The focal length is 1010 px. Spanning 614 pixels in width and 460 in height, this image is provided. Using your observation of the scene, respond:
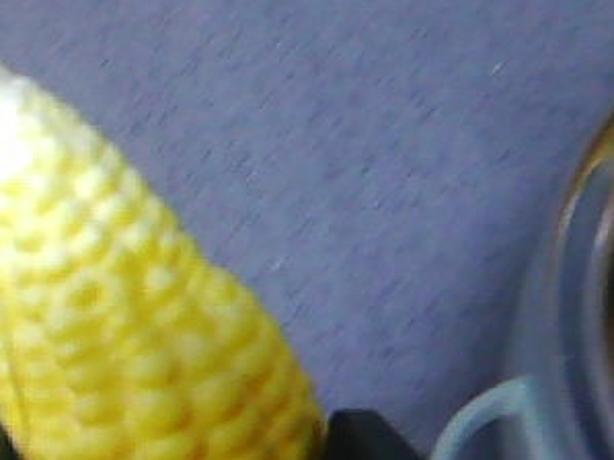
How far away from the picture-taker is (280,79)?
491mm

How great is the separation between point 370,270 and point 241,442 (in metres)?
0.326

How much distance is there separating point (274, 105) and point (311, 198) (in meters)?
0.054

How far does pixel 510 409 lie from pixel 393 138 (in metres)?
0.203

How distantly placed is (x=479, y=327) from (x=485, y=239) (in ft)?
0.130

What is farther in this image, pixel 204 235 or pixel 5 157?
pixel 204 235

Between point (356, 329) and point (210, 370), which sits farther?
point (356, 329)

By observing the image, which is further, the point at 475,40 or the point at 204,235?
the point at 475,40

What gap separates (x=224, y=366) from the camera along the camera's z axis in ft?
0.378

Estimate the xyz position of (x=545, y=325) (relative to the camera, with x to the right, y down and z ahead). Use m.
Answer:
(0.063, 0.026, 0.284)

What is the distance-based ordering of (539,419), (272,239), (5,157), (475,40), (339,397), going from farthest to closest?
1. (475,40)
2. (272,239)
3. (339,397)
4. (539,419)
5. (5,157)

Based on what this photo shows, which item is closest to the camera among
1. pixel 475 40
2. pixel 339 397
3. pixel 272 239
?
pixel 339 397

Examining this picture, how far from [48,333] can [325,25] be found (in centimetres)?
41.0

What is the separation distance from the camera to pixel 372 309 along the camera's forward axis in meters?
0.432

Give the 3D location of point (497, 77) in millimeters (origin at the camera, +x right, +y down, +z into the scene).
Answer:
(85, -69, 475)

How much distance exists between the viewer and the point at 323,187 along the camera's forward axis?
461mm

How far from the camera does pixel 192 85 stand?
495 millimetres

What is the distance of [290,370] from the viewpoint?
4.86 inches

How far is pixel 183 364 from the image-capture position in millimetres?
113

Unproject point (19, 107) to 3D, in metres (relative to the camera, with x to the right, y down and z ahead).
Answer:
(-0.031, -0.013, 0.107)

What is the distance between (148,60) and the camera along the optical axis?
505mm

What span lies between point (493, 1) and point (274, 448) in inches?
16.10

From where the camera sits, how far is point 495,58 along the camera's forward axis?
0.481 metres
